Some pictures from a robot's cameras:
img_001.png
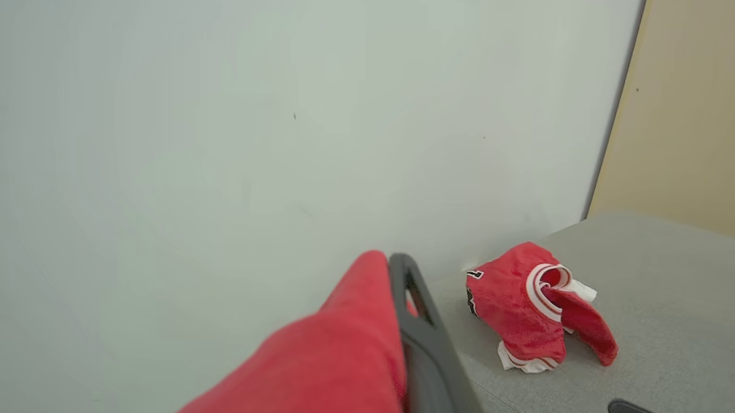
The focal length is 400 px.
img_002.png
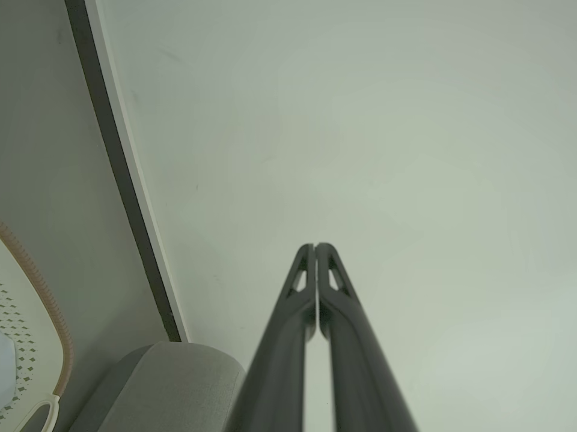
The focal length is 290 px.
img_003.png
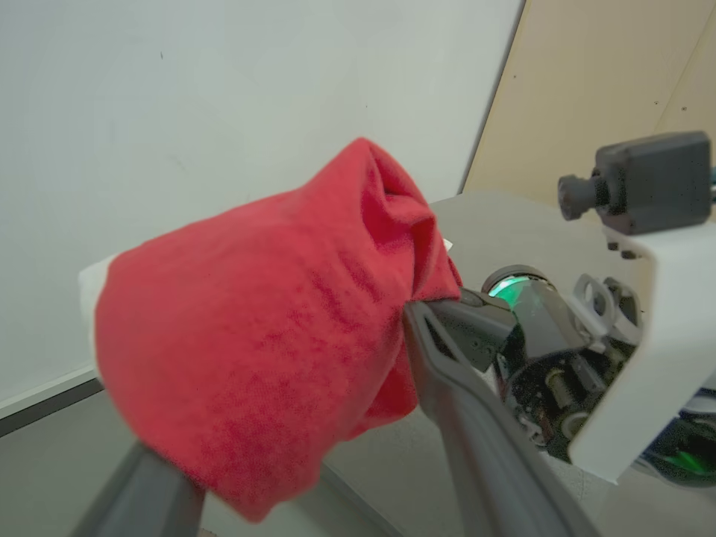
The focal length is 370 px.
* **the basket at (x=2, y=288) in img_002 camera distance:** 382 millimetres
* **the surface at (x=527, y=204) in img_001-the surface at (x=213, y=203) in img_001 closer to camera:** the surface at (x=213, y=203) in img_001
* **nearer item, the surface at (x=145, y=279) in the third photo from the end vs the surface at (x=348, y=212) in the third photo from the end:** the surface at (x=145, y=279) in the third photo from the end
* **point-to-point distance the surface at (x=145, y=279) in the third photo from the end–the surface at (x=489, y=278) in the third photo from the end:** 484 millimetres
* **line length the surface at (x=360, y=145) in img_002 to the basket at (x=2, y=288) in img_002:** 640 millimetres
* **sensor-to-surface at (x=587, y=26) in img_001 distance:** 1232 millimetres
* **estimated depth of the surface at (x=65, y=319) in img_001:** 507 millimetres
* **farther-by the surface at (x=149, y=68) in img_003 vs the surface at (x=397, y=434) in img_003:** 98 millimetres
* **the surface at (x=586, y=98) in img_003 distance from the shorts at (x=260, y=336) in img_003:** 1574 millimetres
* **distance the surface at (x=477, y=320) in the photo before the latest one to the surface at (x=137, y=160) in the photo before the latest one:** 1035 millimetres
